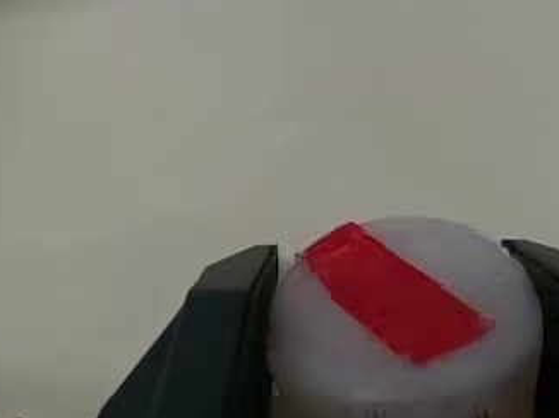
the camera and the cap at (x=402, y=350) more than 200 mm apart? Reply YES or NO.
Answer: NO.
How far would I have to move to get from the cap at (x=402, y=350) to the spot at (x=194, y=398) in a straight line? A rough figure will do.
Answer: Estimated: 24 mm.
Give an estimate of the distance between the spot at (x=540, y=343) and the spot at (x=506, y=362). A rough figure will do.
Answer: That's roughly 6 mm.
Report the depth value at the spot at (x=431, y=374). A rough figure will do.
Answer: About 73 mm.
